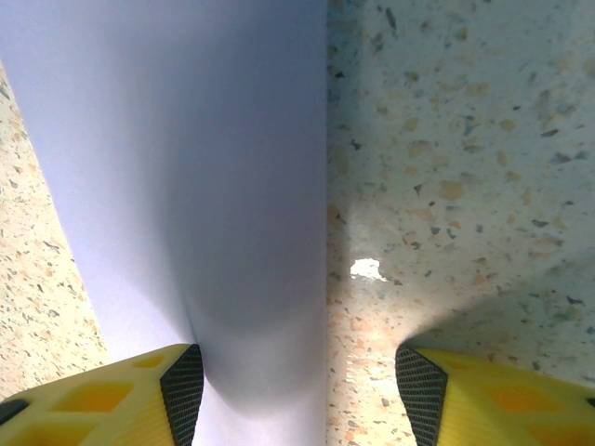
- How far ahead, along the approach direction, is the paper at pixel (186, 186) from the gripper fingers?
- 1.3 centimeters
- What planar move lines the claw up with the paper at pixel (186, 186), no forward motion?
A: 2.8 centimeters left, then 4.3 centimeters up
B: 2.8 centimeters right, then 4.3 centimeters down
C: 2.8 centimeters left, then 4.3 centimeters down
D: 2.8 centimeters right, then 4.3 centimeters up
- A
